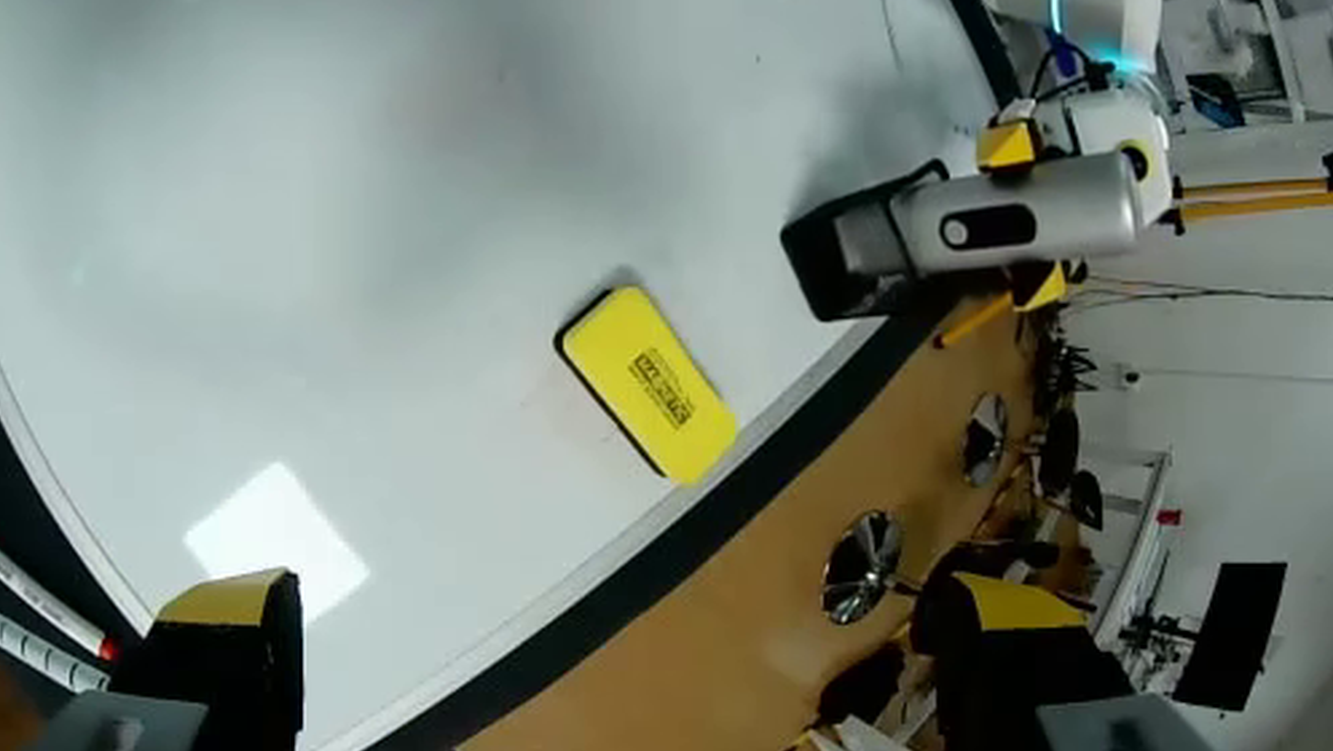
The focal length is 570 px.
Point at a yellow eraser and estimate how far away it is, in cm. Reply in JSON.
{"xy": [620, 347], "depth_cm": 28.5}
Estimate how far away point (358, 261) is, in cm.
25.2
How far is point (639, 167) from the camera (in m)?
0.316
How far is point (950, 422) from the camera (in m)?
1.745
